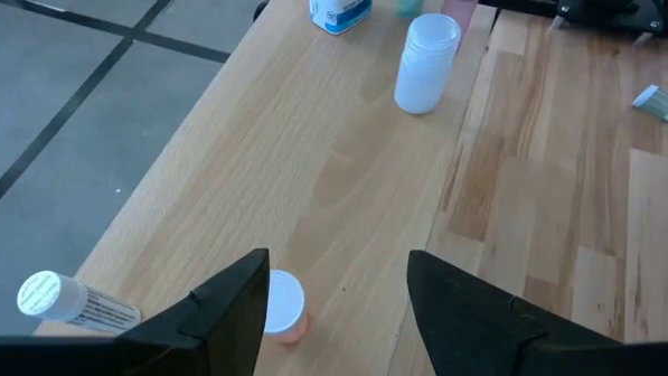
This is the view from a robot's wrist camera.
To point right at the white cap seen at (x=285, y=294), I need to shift 21 millimeters to the left and 32 millimeters down.
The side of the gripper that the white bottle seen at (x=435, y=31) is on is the right.
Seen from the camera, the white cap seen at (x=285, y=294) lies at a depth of 152 millimeters.
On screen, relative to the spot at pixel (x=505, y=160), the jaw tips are lower.
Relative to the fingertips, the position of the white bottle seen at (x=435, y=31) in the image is higher.
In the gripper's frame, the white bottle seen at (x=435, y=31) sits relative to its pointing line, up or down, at 80 millimeters up.
